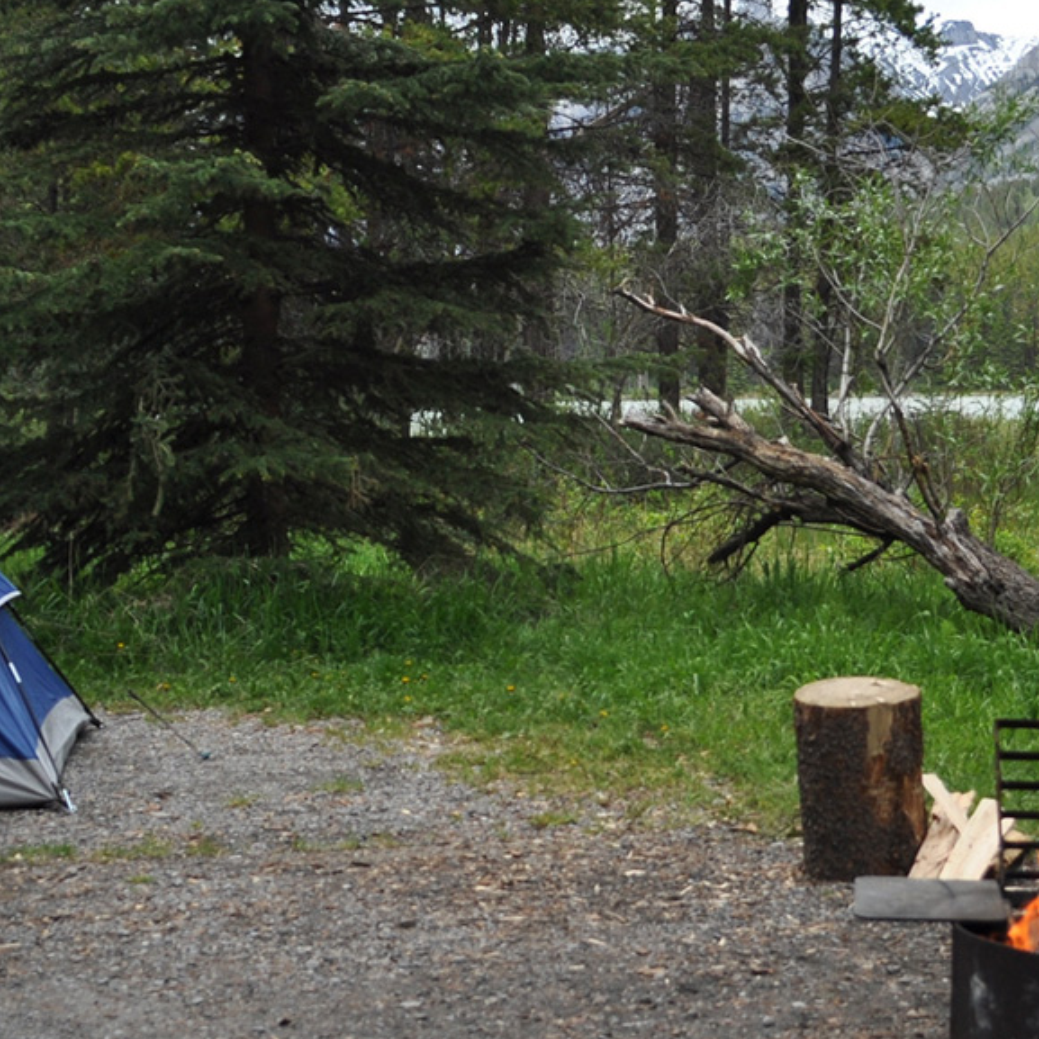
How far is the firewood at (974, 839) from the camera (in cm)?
518.8
